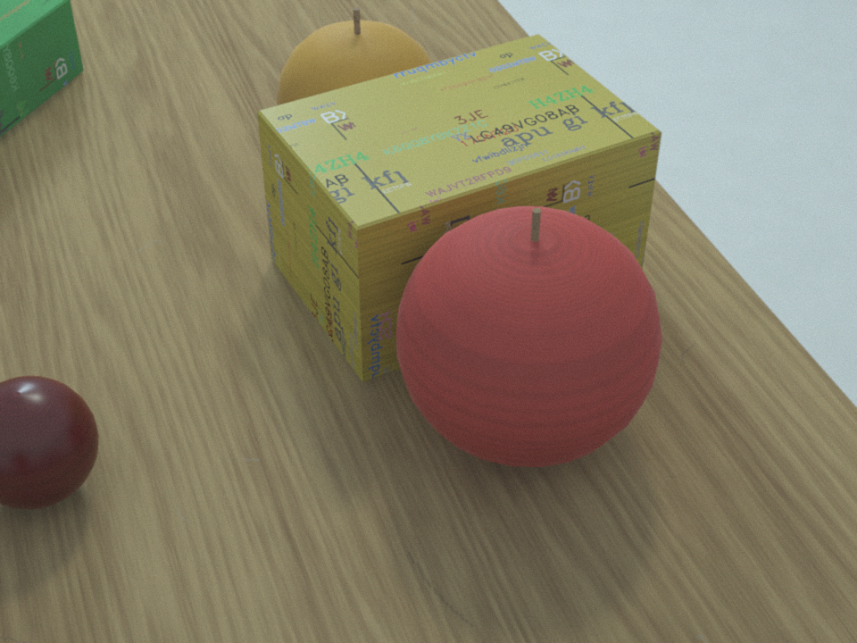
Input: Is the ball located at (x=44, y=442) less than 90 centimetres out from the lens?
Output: yes
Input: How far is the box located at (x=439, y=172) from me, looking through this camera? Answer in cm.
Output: 41.9 centimetres
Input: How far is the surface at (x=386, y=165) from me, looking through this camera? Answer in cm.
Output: 42.2 centimetres
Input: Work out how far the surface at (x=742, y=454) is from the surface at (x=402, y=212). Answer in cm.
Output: 13.2 centimetres
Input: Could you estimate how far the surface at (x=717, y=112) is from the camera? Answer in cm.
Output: 208.7 centimetres
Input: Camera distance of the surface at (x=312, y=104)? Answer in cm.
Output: 45.0 centimetres
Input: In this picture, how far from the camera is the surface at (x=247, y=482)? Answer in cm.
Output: 40.6 centimetres
